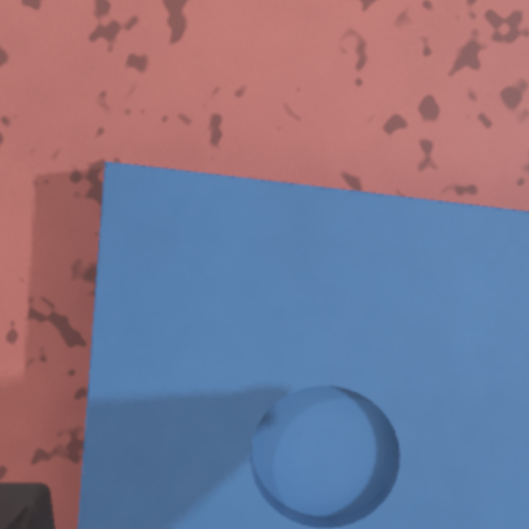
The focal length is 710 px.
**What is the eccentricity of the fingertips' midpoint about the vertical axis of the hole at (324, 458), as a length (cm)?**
2.0

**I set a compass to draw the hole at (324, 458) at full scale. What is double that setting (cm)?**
3.5

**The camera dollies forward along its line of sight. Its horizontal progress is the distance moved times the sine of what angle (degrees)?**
7

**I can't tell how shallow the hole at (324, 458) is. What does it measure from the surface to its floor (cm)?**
0.6

